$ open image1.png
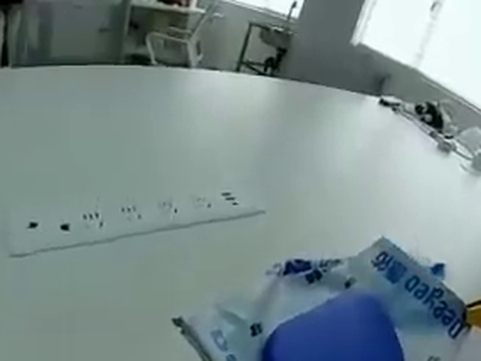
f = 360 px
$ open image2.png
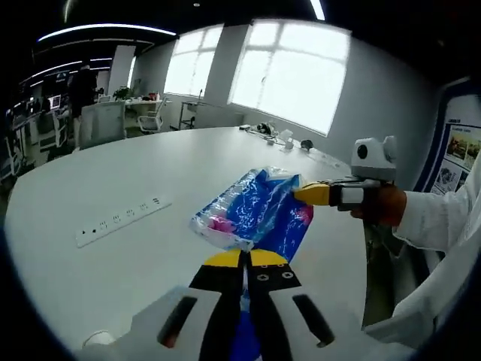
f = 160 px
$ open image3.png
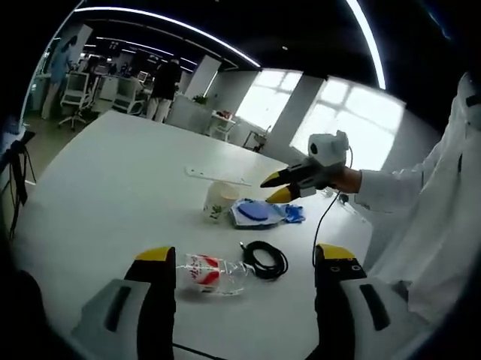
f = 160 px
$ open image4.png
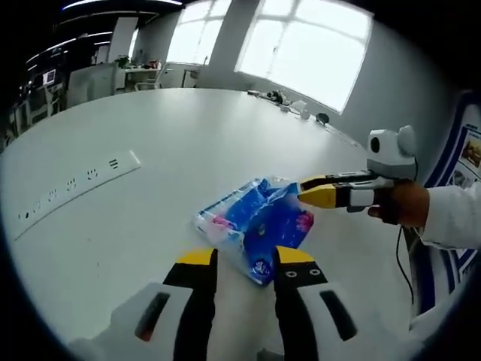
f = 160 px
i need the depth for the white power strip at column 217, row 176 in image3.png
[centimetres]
59.4
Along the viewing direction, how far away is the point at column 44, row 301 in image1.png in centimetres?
23.4
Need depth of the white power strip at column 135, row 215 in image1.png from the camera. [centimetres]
35.5
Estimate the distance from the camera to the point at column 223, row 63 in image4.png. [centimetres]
217.4
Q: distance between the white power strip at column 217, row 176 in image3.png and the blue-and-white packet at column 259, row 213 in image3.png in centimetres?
22.6
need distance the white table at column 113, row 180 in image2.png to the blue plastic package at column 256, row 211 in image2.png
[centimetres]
49.3
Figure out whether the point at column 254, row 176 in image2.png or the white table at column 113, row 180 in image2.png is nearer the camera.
point at column 254, row 176 in image2.png
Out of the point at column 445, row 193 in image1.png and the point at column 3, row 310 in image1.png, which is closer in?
point at column 3, row 310 in image1.png
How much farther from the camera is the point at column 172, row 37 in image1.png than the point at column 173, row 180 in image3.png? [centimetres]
208.5
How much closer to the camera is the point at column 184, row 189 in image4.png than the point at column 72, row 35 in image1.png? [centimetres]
102.5
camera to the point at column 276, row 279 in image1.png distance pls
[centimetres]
19.5
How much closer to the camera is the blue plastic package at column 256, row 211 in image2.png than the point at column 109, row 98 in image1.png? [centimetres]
45.8
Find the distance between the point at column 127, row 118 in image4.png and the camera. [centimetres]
30.5
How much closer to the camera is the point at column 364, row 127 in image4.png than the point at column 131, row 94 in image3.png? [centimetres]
34.4
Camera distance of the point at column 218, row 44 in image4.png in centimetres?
205.0
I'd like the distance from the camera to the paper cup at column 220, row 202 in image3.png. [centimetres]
32.9
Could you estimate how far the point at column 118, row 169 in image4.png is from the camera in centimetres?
18.0
